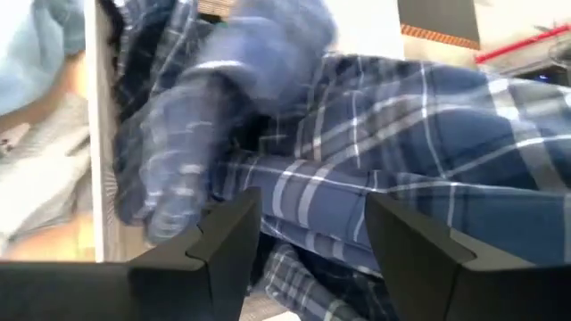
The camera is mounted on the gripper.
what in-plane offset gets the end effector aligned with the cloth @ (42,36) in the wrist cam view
Left: 24.1 centimeters and up: 7.2 centimeters

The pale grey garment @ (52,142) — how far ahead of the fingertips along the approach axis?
20.2 centimeters

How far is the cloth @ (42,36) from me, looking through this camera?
27.4 centimeters

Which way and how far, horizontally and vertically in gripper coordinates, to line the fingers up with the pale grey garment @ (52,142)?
Left: 26.2 centimeters and down: 3.4 centimeters

